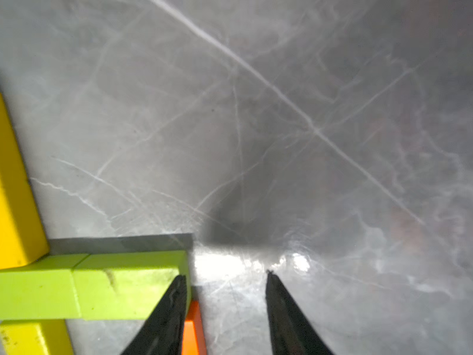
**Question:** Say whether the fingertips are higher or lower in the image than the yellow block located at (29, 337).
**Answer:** higher

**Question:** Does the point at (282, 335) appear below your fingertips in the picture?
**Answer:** yes

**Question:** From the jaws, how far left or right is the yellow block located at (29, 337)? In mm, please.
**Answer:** 114 mm left

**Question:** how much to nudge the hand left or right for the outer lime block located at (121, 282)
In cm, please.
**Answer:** 5 cm left

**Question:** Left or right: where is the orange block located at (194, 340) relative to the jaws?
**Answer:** left

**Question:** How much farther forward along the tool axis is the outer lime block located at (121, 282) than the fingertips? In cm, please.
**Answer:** 1 cm

